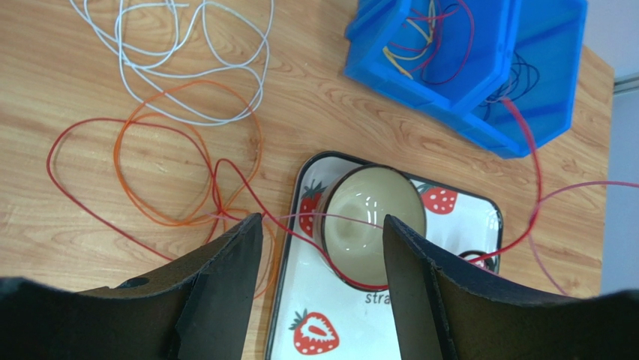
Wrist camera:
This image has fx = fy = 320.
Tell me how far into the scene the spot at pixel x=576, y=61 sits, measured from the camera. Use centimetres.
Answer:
It's about 45 cm away.
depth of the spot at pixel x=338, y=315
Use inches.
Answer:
Maybe 15 in.
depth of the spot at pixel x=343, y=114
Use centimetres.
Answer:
40 cm.
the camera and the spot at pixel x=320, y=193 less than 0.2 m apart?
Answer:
no
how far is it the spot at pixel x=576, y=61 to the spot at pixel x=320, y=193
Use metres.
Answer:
My estimate is 0.41 m.
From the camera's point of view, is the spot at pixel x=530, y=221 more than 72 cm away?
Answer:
no
